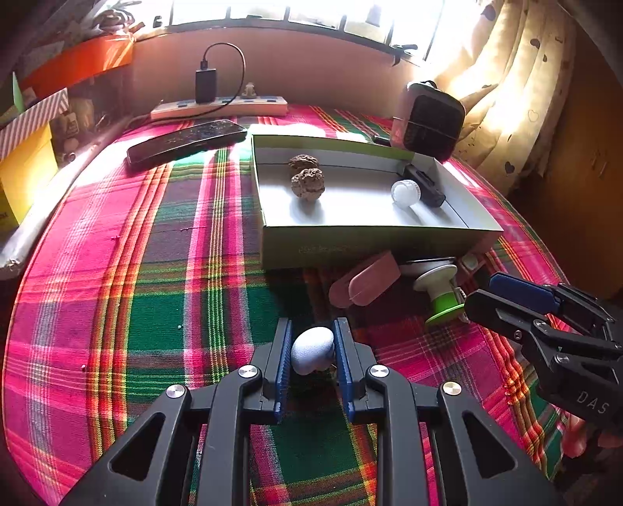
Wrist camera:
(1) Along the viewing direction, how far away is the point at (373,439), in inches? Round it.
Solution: 4 in.
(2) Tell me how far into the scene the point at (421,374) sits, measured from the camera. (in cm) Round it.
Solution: It's roughly 12 cm from the lens.
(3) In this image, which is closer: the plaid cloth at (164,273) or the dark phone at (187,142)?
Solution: That's the plaid cloth.
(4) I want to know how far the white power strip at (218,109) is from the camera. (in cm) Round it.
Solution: 34 cm from the camera.
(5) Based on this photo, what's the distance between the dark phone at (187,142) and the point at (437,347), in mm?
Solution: roughly 326 mm
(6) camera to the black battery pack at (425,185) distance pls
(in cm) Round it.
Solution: The depth is 24 cm.
